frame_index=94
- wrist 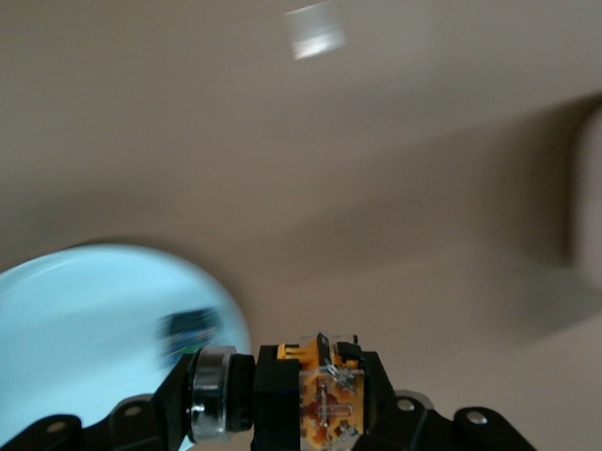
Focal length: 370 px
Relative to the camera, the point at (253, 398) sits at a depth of 13 cm.
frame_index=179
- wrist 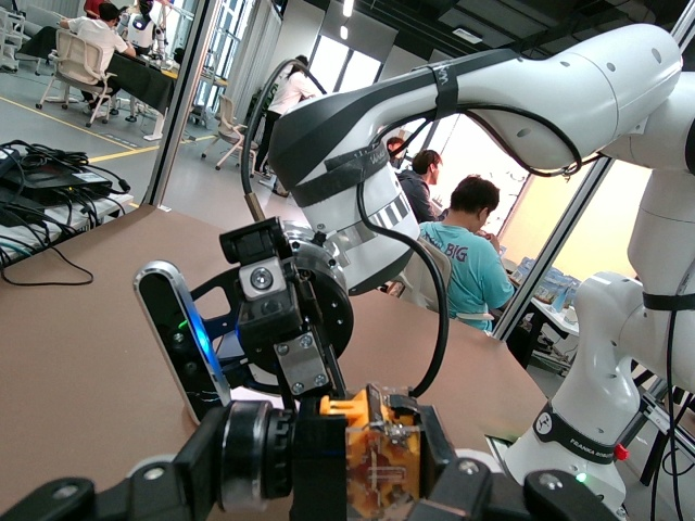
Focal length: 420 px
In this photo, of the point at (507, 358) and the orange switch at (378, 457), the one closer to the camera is the orange switch at (378, 457).
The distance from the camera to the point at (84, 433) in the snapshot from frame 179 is 48 cm.
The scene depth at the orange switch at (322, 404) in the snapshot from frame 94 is 13 cm.
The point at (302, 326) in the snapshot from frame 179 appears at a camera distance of 27 cm.
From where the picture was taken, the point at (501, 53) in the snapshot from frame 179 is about 41 cm away.
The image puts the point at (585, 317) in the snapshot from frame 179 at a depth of 73 cm.
